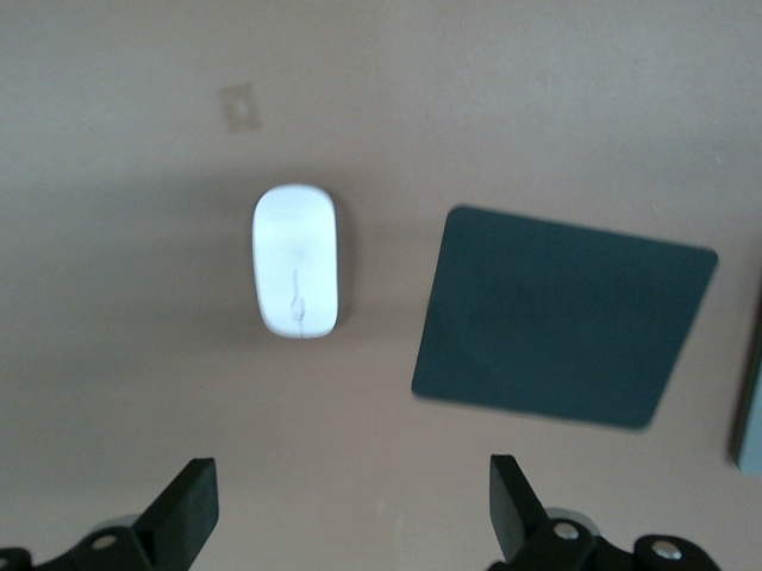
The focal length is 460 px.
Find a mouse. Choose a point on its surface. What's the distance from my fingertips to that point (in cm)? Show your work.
Where the fingertips would meet: pixel (355, 465), depth: about 16.4 cm
Mouse: pixel (294, 243), depth: about 32.7 cm
Forward = object depth - fingertip depth = 32.7 - 16.4 = 16.3 cm
Right of the fingertips: about -5.3 cm
Down from the fingertips: about -9.6 cm
Total distance = sqrt(forward^2 + right^2 + down^2) = sqrt(16.3^2 + (-5.3)^2 + (-9.6)^2) = 19.6 cm
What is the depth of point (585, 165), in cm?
32.5
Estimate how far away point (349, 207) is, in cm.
33.6
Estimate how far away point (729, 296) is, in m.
0.355
